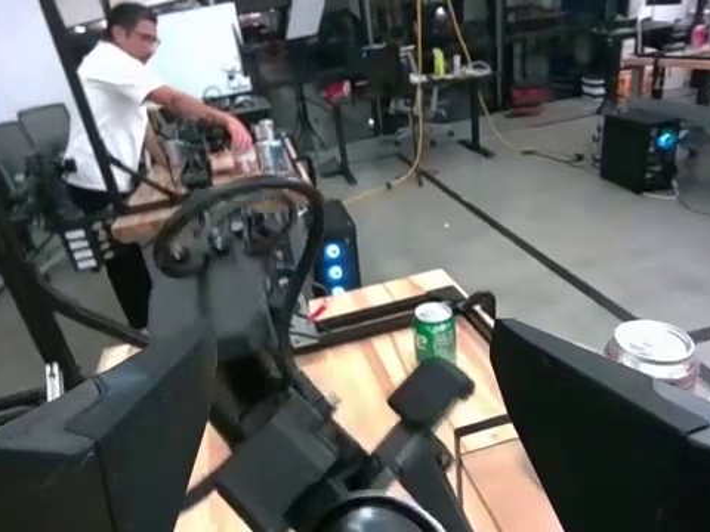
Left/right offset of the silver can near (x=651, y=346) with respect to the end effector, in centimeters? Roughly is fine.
Right: 25 centimeters

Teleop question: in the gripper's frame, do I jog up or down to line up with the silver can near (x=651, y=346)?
Down

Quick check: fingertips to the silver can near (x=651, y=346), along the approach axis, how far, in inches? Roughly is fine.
9 inches

